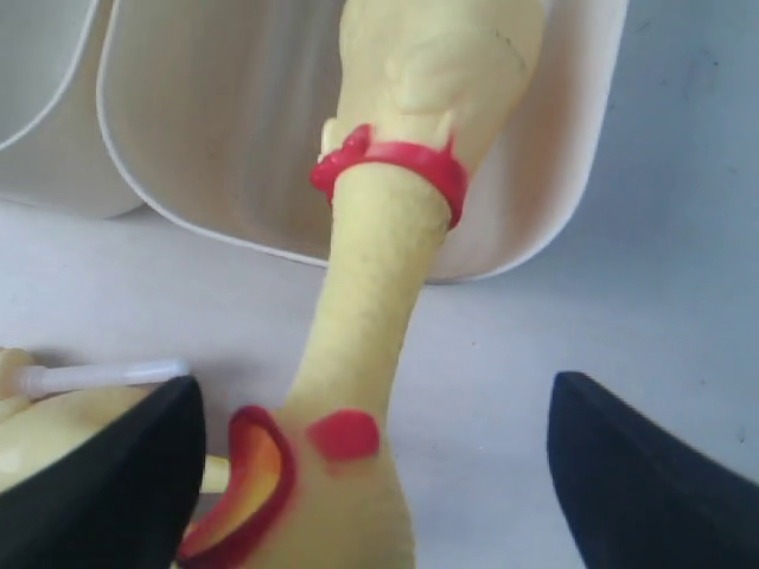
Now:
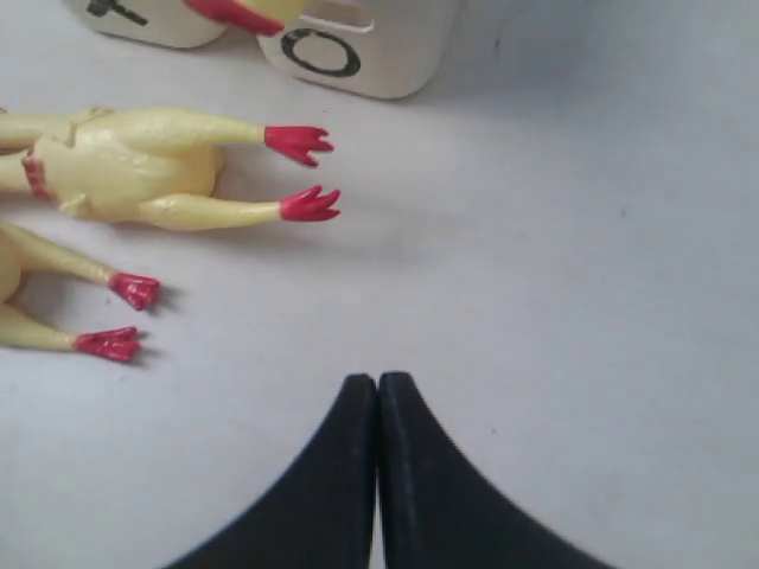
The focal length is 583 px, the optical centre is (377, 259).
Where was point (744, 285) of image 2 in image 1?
out of view
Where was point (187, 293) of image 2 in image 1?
out of view
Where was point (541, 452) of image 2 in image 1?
out of view
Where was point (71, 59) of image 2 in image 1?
out of view
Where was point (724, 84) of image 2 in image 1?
out of view
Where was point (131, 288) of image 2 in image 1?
out of view
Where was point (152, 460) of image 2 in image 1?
out of view
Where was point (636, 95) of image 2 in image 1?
[744, 250]
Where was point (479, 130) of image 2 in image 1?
[535, 322]
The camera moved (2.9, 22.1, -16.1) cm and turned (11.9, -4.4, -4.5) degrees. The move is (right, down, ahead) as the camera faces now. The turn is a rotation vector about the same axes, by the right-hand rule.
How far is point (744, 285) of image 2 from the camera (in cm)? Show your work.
Same point in image 1: out of view, so can't triangulate
Depth ≈ 43.1 cm
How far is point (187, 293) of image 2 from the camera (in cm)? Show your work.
Same point in image 1: out of view, so can't triangulate
Depth ≈ 44.2 cm
